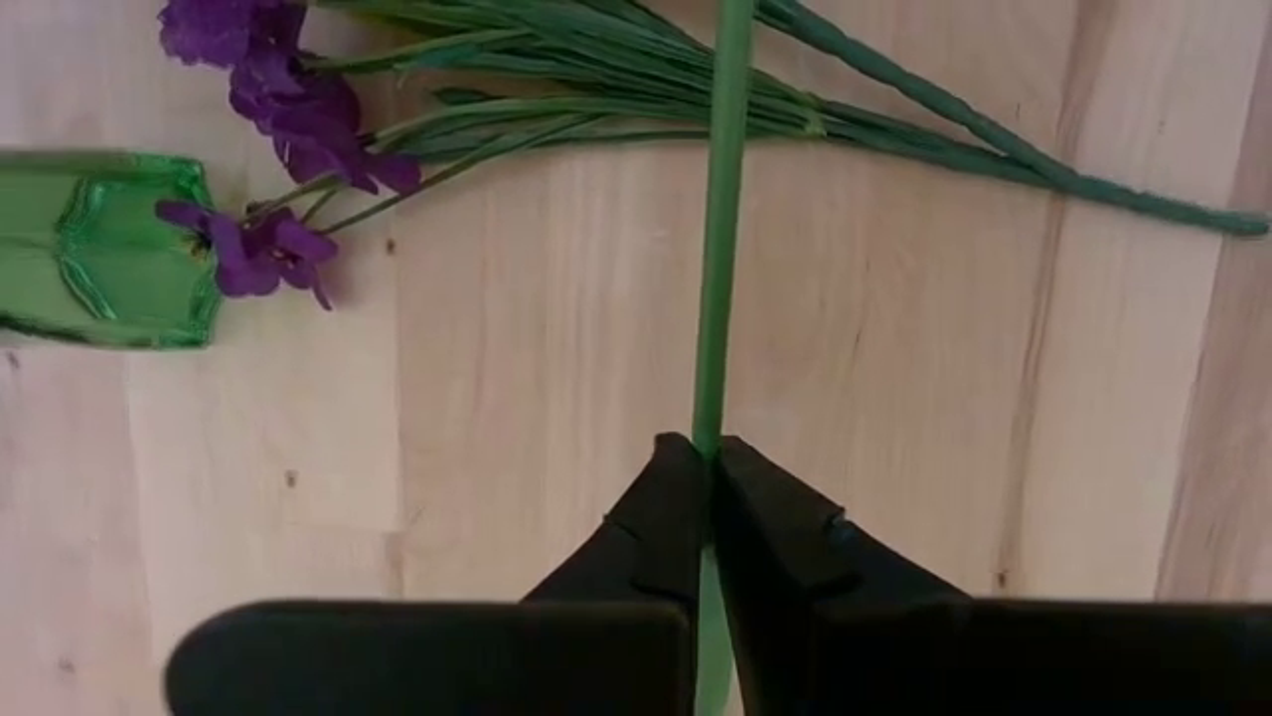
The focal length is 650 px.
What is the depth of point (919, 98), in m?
0.171
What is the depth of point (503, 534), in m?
0.208
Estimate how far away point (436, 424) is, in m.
0.204
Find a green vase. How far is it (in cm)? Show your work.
Pixel: (108, 287)
Endpoints: (110, 152), (110, 347)
Size in the image = 347 - 152 = 195 px
Real size ≈ 6.0 cm
Depth = focal length · real size / size in the image = 650 · 6.0 / 195 = 20.0 cm
